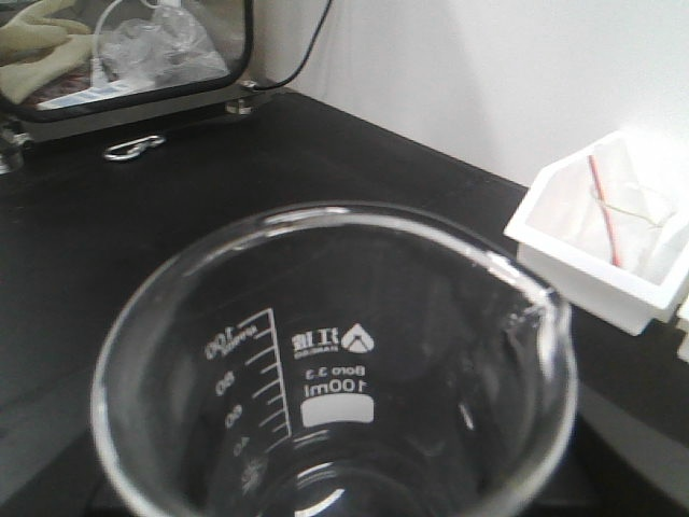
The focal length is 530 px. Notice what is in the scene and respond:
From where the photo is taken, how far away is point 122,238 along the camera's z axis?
0.585 meters

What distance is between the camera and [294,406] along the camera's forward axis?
0.397 feet

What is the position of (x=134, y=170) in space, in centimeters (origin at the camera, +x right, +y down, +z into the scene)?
(-28.5, -9.5, 72.3)

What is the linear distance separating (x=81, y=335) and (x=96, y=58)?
0.490 metres

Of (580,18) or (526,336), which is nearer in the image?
(526,336)

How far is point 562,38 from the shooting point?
0.673 m

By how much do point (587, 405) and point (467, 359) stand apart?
0.087 ft

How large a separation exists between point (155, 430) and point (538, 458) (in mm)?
61

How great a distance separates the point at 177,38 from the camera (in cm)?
88.8

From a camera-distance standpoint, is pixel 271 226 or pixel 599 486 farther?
pixel 271 226

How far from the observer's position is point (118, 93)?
0.789 m

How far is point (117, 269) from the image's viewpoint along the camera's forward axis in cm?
53.7

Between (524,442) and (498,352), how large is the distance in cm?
2.1

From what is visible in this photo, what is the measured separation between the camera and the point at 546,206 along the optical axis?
55.2 cm

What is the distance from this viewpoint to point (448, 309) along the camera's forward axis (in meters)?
0.112

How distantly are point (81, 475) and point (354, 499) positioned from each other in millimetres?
60

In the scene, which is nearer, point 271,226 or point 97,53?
point 271,226

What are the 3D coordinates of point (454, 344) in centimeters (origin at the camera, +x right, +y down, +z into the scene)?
(2.3, 2.2, 11.2)

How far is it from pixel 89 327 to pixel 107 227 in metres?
0.167

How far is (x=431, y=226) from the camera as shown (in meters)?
0.111

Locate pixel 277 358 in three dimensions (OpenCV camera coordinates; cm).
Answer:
(-1.5, 2.5, 11.6)

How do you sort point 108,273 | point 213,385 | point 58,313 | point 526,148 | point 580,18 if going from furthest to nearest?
point 526,148, point 580,18, point 108,273, point 58,313, point 213,385

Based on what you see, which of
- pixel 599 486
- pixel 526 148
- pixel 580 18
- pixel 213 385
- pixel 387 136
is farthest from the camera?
pixel 387 136
